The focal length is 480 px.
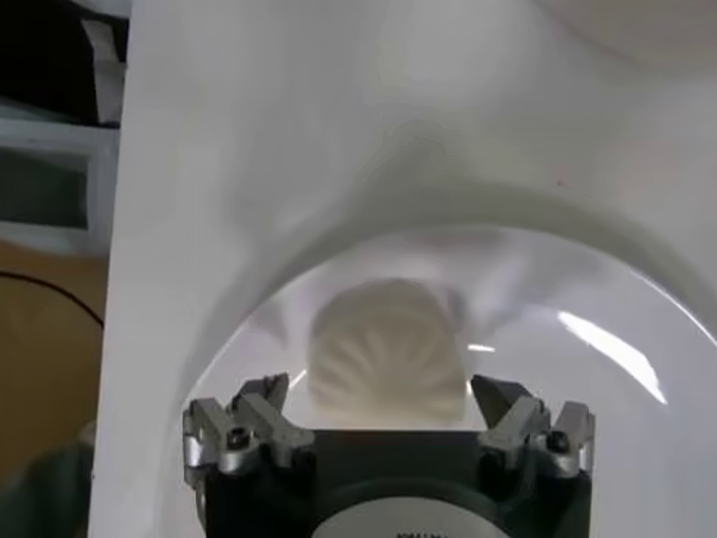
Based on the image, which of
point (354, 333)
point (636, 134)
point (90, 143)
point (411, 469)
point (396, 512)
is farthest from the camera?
point (90, 143)

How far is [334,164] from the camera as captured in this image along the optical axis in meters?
0.259

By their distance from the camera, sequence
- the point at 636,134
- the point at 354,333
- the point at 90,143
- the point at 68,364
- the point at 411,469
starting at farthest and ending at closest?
1. the point at 68,364
2. the point at 90,143
3. the point at 636,134
4. the point at 354,333
5. the point at 411,469

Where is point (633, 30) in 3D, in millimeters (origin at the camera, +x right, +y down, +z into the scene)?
(144, -124, 249)

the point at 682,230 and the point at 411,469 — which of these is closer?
the point at 411,469

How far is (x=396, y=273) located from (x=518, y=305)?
0.065 metres

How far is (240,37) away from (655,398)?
0.950 feet

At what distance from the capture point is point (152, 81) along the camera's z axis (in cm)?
26.1

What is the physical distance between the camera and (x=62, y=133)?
76.4 cm

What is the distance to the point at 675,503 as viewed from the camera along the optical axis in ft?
0.828

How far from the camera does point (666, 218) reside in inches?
10.03

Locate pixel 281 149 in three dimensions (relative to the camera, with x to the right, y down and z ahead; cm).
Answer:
(-4.1, -6.4, 26.0)

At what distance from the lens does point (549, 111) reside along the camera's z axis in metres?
0.254

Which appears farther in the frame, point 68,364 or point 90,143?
point 68,364

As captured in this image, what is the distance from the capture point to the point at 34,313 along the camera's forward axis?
3.430ft

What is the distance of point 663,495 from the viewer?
0.830 feet

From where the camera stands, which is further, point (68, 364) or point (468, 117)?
point (68, 364)

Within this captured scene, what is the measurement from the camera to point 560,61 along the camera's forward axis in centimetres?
25.3

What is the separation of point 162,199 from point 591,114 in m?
0.235

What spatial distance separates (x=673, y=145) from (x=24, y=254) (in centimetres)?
118.5

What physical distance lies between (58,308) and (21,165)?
14.94 inches

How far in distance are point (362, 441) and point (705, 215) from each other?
0.734 ft

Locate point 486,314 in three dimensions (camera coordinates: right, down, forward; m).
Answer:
(0.066, 0.023, 0.248)
